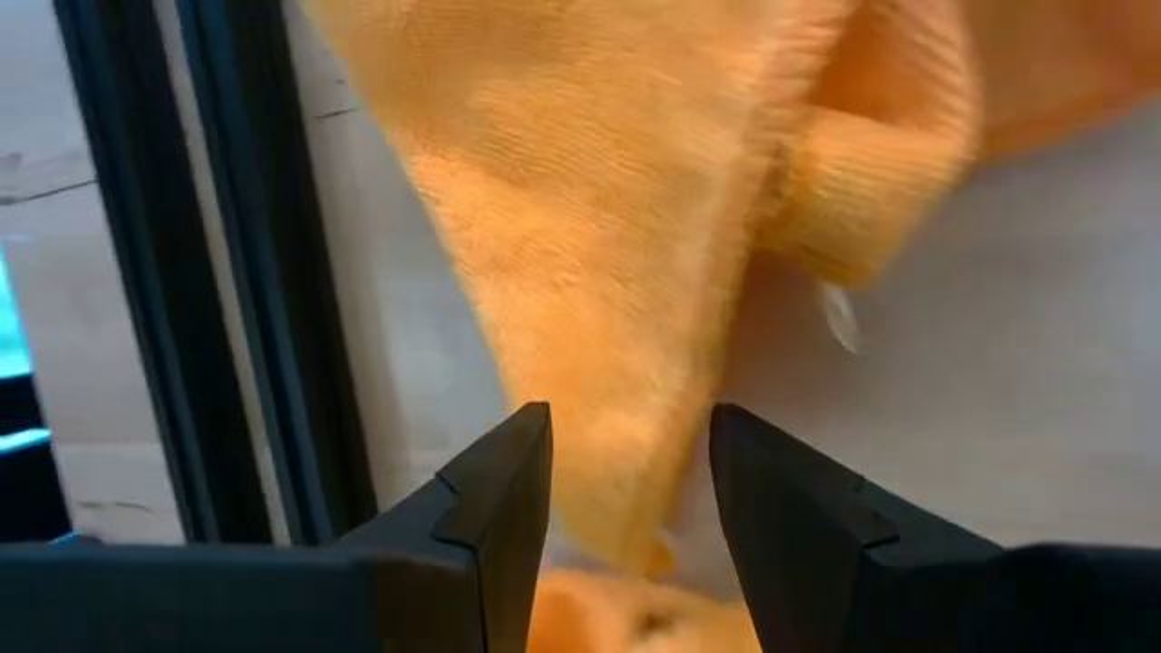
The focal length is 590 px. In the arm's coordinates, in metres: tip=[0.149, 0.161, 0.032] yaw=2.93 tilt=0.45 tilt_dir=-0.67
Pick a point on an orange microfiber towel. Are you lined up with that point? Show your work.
Orange microfiber towel: at (619, 198)
Going straight down, the gripper lands at: (643, 429)
Gap right in the picture ≈ -0.007 m
Gap up in the picture ≈ 0.043 m
Picture right, in the arm's axes = (cos(yaw), sin(yaw)) = (cos(2.93), sin(2.93)) = (-0.978, 0.210)
Picture up, in the arm's axes = (-sin(yaw), cos(yaw)) = (-0.210, -0.978)
Move = gap right × picture right + gap up × picture up = -0.007 × (-0.978, 0.210) + 0.043 × (-0.210, -0.978) = (-0.002, -0.044) m
Goal = tip + move = (0.149, 0.161) + (-0.002, -0.044) = (0.147, 0.117) m
Length of the move = √((-0.002)² + (-0.044)²) = 0.044 m
Lined up (within 0.02 m)? 0.044 ≥ 0.02, so no
